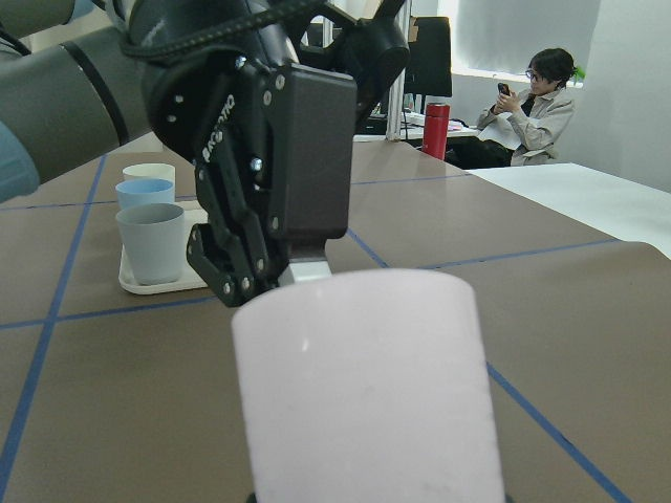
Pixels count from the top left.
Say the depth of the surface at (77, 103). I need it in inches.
11.2 in
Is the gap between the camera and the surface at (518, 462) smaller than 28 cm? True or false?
False
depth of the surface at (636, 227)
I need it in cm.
111.6 cm
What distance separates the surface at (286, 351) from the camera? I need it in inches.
4.7 in
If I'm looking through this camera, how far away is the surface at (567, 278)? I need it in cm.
63.6 cm
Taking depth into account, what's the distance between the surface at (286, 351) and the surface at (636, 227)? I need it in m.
1.224 m
